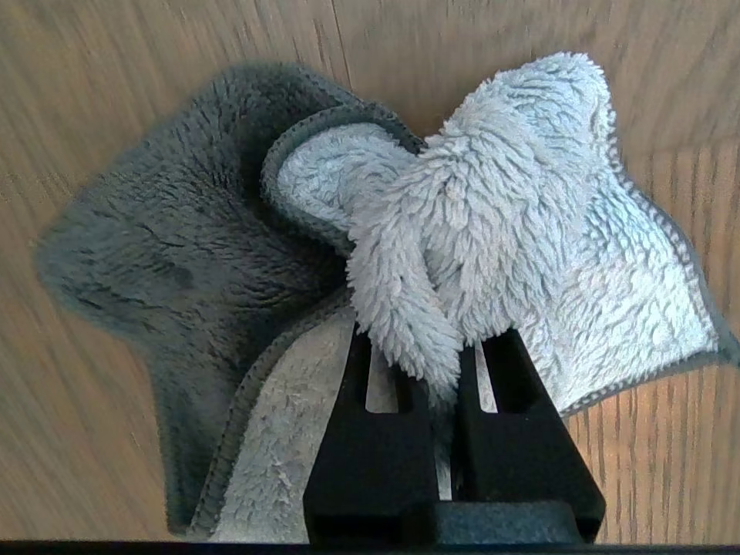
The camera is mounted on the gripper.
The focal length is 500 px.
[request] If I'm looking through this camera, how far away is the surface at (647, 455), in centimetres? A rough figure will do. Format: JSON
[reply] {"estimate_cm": 17}
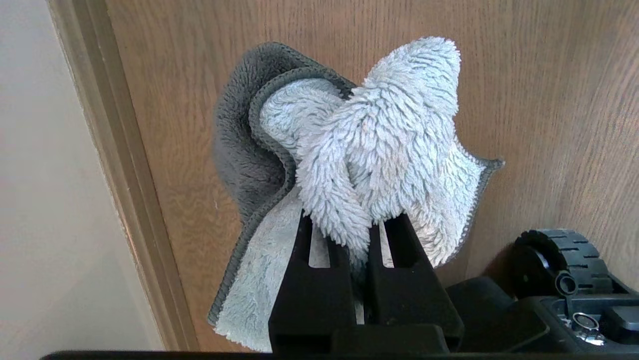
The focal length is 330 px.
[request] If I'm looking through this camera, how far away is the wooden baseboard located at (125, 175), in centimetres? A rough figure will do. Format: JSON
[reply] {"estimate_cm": 42}
